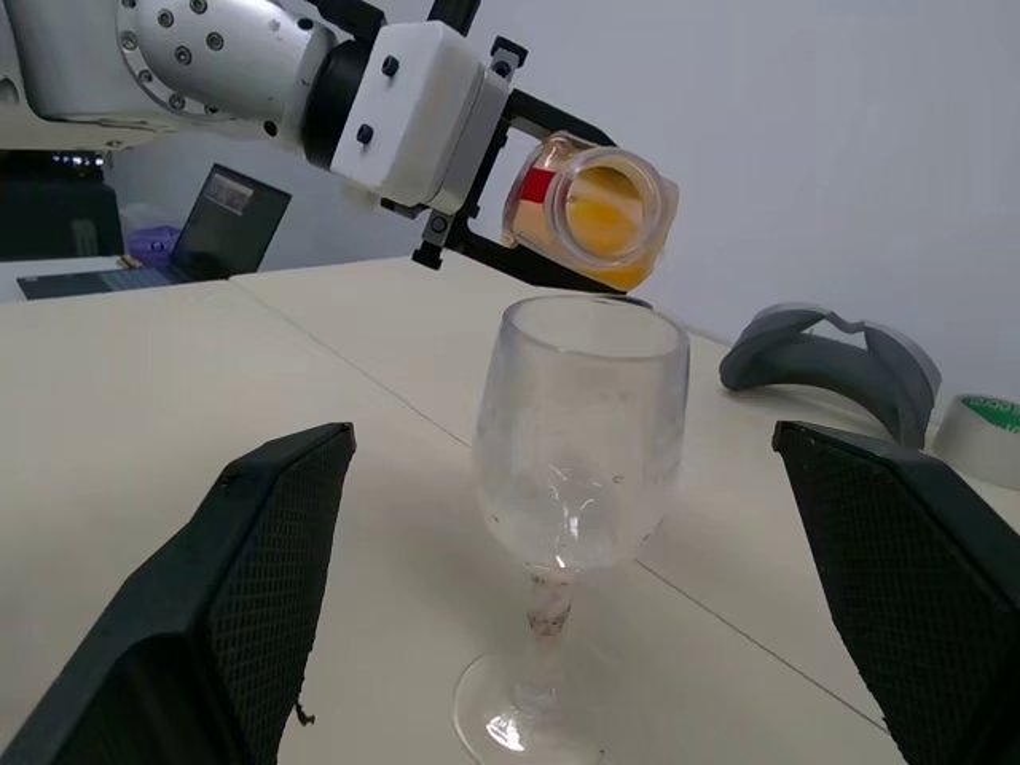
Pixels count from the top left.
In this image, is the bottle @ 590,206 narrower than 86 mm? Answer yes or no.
yes
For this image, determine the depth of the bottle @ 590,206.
18.4 cm
